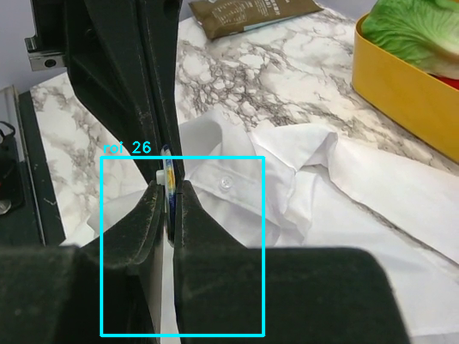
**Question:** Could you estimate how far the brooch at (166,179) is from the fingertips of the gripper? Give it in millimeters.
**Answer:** 5 millimeters

